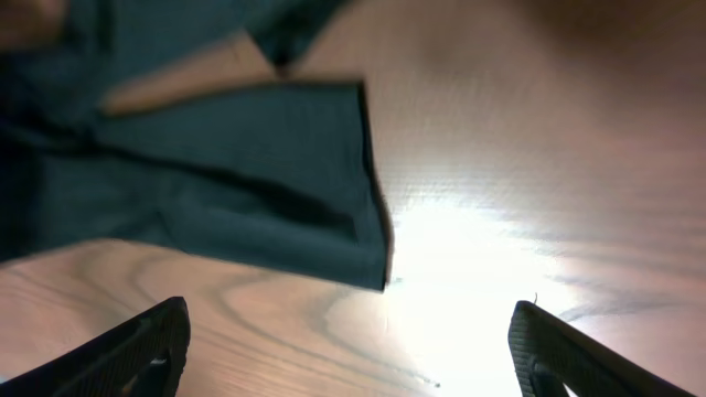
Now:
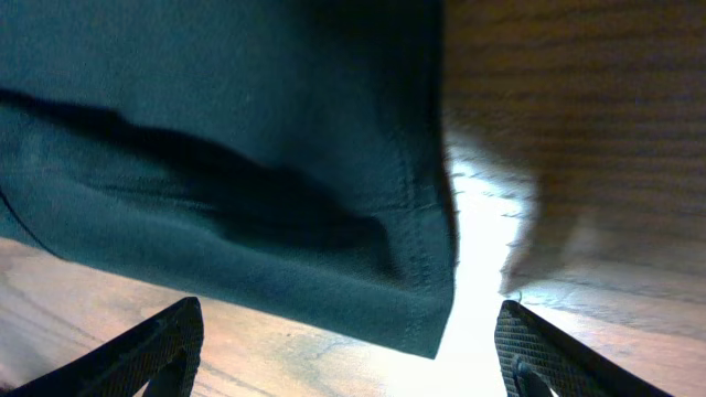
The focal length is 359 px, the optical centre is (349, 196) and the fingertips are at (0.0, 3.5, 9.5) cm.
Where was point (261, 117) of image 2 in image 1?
[299, 173]
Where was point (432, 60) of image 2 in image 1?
[363, 132]
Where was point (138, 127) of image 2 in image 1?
[243, 178]
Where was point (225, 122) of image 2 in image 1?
[283, 177]
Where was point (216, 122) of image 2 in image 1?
[279, 177]
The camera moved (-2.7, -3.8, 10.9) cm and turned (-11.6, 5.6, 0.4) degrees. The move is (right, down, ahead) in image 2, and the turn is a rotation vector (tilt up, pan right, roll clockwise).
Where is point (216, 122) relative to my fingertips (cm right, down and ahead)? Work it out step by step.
Match in image 1: (279, 177)
Lens distortion: small
Corrected for the turn = (279, 177) rotated by (11.6, -5.6, -0.4) degrees = (238, 101)
Disparity in x = 238 - 216 = 22 px
Pixels from centre = 238 - 349 = -111 px
Depth = (focal length × move right - pixels from centre × move ahead) / disparity = (359 × (-2.7) - (-111) × 10.9) / 22 = (-969.3 - (-1209.9)) / 22 = 240.6 / 22 = 10.9 cm
Right of the camera = (x - centre x) × depth / focal length = (216 - 349) × 10.9 / 359 = -4.0 cm
Down from the camera = (y - centre y) × depth / focal length = (122 - 196) × 10.9 / 359 = -2.2 cm
From the fingertips = (right, down, depth) - fingertips = (-4.0, -2.2, 10.9) - (0.0, 3.5, 9.5) = (-4.0, -5.7, 1.4) cm
Is that point where the fingertips would close? no
